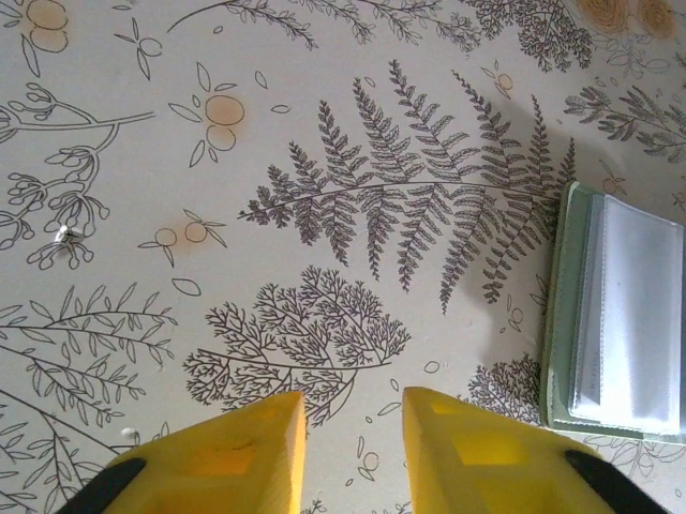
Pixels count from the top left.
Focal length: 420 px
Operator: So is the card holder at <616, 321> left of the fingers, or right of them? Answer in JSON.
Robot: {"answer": "right"}
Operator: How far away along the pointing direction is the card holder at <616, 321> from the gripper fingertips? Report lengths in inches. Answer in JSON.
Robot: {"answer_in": 3.1}
